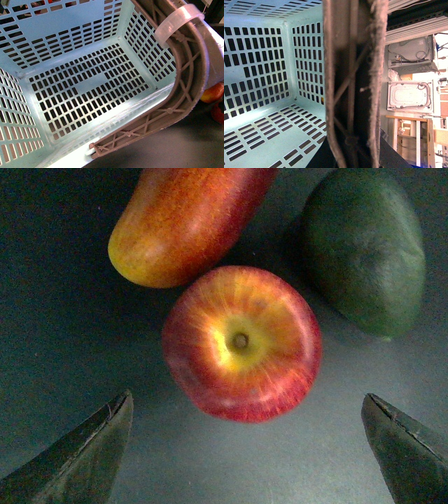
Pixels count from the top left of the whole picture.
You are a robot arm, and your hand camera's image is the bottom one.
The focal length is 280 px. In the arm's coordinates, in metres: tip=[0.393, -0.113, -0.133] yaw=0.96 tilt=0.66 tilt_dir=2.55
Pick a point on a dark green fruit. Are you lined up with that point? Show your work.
Dark green fruit: pixel (364, 247)
Spot straight below the gripper: (243, 399)
Offset right in the picture ≈ 0.059 m
Offset up in the picture ≈ 0.072 m
Picture right, in the arm's axes = (cos(yaw), sin(yaw)) = (cos(0.96), sin(0.96)) = (0.574, 0.819)
Picture up, in the arm's axes = (-sin(yaw), cos(yaw)) = (-0.819, 0.574)
Move = offset right · picture right + offset up · picture up = 0.059 · (0.574, 0.819) + 0.072 · (-0.819, 0.574) = (-0.025, 0.090) m
Goal = tip + move = (0.393, -0.113) + (-0.025, 0.090) = (0.368, -0.023) m
Distance to move = √((-0.025)² + 0.090²) = 0.093 m
Lined up (within 0.02 m)? 0.093 ≥ 0.02, so no
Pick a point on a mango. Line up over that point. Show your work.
Mango: pixel (186, 221)
Spot straight below the gripper: (243, 399)
Offset right in the picture ≈ -0.027 m
Offset up in the picture ≈ 0.080 m
Picture right, in the arm's axes = (cos(yaw), sin(yaw)) = (cos(0.96), sin(0.96)) = (0.574, 0.819)
Picture up, in the arm's axes = (-sin(yaw), cos(yaw)) = (-0.819, 0.574)
Move = offset right · picture right + offset up · picture up = -0.027 · (0.574, 0.819) + 0.080 · (-0.819, 0.574) = (-0.081, 0.024) m
Goal = tip + move = (0.393, -0.113) + (-0.081, 0.024) = (0.312, -0.089) m
Distance to move = √((-0.081)² + 0.024²) = 0.084 m
Lined up to begin with (within 0.02 m)? 0.084 ≥ 0.02, so no
